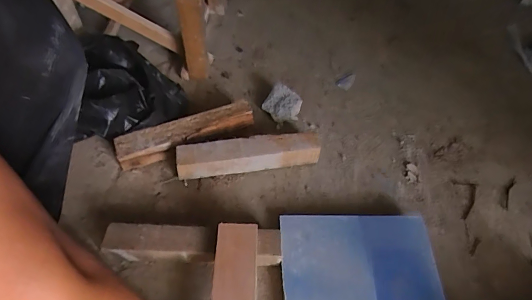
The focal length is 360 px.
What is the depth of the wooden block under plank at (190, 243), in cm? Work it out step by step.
Edges: (103, 241), (280, 248)
Physical span: about 25.9 cm
Span in the image = sqrt((280 - 103)^2 + (248 - 241)^2) = 177 px
Distance = focal length * physical span / span in the image = 360 * 25.9 / 177 = 52.7 cm
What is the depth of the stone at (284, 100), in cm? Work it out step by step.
Edges: (265, 99), (297, 120)
Physical span: about 7.4 cm
Span in the image = sqrt((297 - 265)^2 + (120 - 99)^2) = 38 px
Distance = focal length * physical span / span in the image = 360 * 7.4 / 38 = 70.1 cm
